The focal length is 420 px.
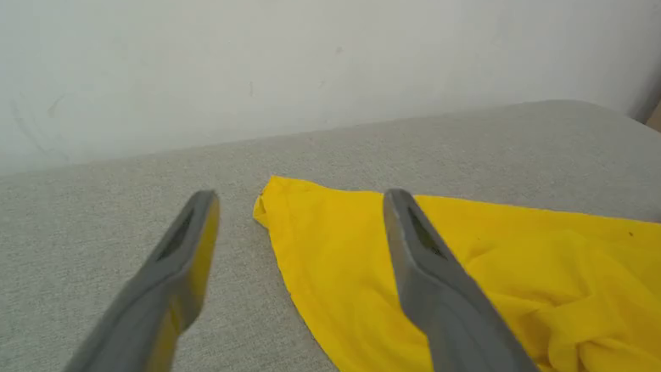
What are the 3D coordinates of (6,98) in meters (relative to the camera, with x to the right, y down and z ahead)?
(-0.347, -0.091, 0.421)

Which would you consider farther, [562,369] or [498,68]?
[498,68]

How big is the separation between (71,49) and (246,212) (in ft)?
0.945

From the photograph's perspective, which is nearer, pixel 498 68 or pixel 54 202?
pixel 54 202

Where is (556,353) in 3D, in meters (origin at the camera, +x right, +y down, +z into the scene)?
(0.115, 0.085, 0.224)

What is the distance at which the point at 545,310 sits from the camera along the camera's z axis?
237mm

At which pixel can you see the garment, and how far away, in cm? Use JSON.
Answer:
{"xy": [582, 305], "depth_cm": 23.3}

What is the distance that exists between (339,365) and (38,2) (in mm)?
423

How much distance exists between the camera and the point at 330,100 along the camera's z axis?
604 millimetres

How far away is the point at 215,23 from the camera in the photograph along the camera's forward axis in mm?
462

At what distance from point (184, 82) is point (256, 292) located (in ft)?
1.091

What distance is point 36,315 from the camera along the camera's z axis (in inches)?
8.75

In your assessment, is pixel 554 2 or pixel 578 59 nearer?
pixel 554 2

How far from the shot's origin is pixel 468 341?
69 mm

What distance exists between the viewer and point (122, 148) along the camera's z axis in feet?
1.687

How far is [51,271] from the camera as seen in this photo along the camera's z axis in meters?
0.246

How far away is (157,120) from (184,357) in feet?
1.204

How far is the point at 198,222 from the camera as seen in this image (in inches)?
3.71
